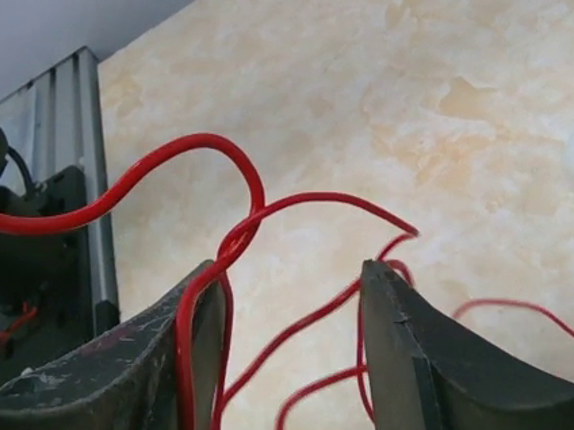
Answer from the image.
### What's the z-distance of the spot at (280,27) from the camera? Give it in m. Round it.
roughly 0.47 metres

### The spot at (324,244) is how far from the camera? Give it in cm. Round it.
roughly 32 centimetres

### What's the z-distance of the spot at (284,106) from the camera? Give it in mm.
roughly 409 millimetres

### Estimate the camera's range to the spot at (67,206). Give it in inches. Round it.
roughly 18 inches

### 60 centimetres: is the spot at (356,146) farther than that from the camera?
no

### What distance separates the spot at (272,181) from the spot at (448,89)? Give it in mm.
roughly 121 millimetres

